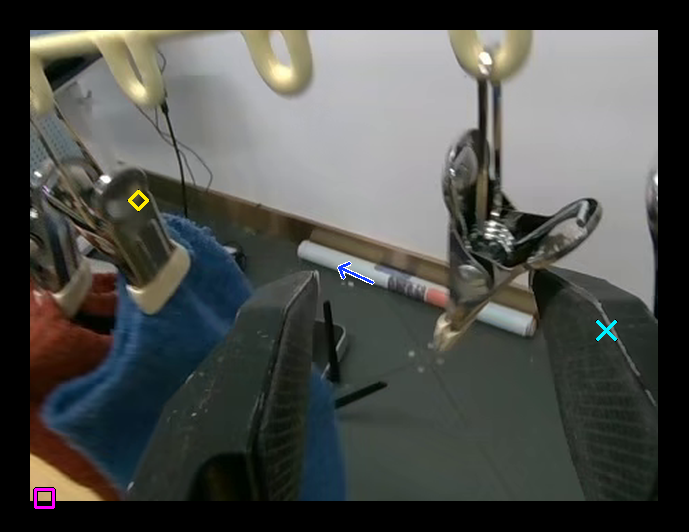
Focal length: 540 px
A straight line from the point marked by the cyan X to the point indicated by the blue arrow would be 124.1 centimeters long.
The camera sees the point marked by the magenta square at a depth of 32.2 centimeters.
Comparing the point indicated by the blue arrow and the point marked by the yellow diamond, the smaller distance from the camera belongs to the point marked by the yellow diamond.
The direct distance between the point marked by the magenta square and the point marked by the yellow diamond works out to 26.0 centimeters.
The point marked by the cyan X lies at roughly 7.2 centimeters from the camera.
